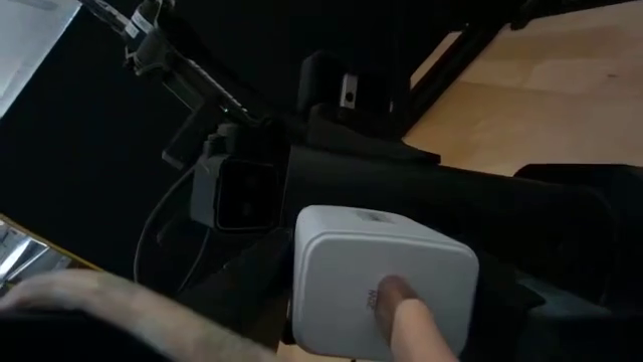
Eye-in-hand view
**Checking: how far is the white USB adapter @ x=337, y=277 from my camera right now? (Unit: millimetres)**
Looks like 72 millimetres.

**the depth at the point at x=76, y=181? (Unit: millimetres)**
1083 millimetres or so.

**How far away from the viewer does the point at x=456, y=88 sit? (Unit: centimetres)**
49.2 centimetres or so.

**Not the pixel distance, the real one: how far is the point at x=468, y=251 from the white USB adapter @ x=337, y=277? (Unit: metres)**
~0.030 metres

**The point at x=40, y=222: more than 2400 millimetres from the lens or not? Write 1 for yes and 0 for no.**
0

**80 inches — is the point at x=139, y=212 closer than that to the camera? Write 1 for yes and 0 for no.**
1

